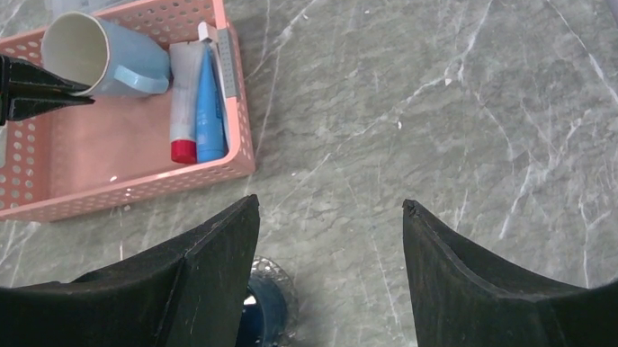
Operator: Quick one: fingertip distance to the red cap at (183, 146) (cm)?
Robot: Roughly 32.7 centimeters
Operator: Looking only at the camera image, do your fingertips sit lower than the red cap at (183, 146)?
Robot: Yes
